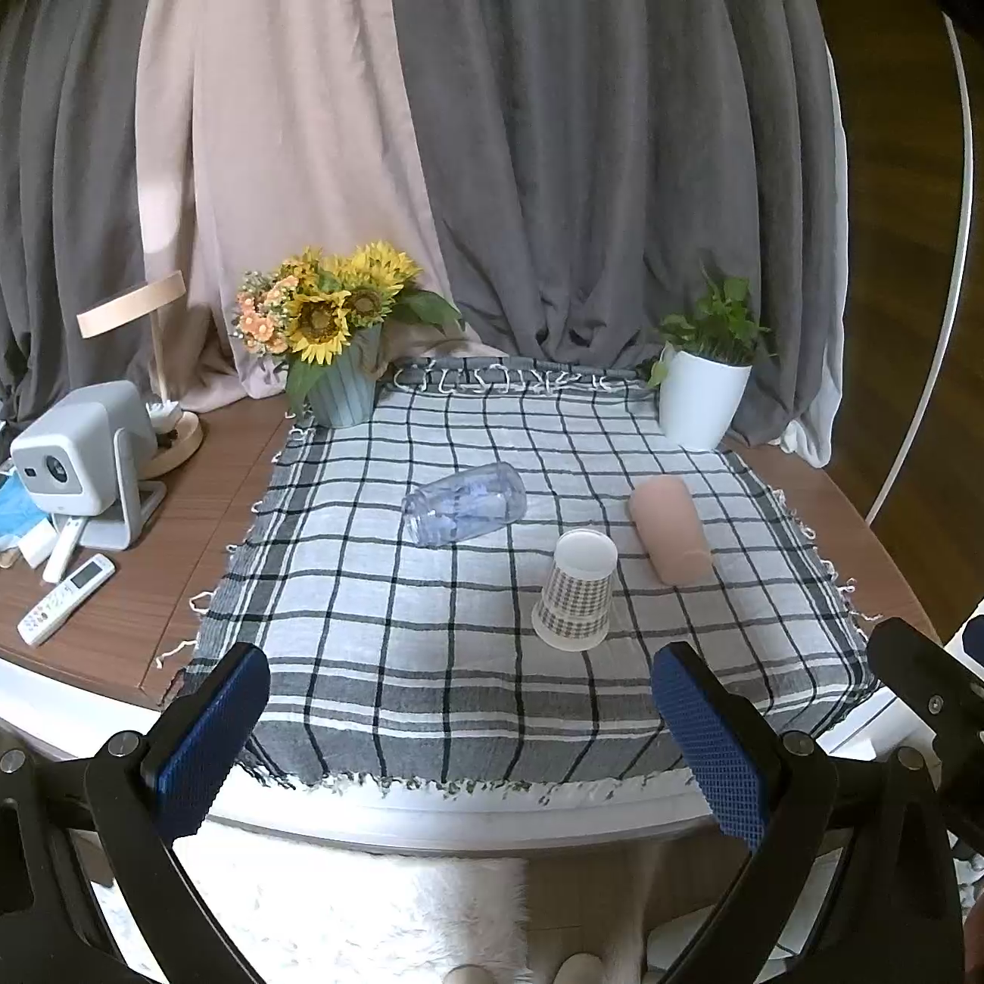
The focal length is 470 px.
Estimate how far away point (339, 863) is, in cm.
72.3
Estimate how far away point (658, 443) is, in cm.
65.0
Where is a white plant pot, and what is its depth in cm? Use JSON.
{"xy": [701, 400], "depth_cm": 58.5}
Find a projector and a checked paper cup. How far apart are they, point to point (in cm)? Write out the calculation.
Projector: pixel (80, 462), depth: about 37.7 cm
Checked paper cup: pixel (576, 597), depth: about 35.2 cm
Offset across the image: about 51.4 cm
Depth offset = 37.7 - 35.2 = 2.5 cm
Distance = sqrt(offset across the image^2 + depth offset^2) = sqrt(51.4^2 + 2.5^2) = 51.5 cm
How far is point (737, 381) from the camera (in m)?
0.56
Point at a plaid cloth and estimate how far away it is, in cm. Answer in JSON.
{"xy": [389, 636], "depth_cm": 39.8}
